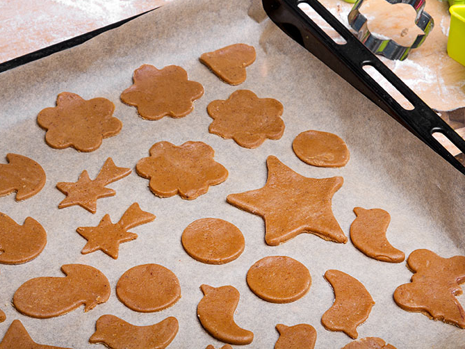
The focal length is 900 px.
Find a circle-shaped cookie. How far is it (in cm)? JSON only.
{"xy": [148, 288], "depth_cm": 55.6}
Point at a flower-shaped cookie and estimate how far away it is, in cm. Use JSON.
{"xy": [181, 169], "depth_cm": 61.7}
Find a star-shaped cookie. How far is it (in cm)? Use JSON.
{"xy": [293, 204], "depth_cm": 60.0}
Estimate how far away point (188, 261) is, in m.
0.57
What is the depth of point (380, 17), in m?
0.77
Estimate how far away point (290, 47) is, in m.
0.68
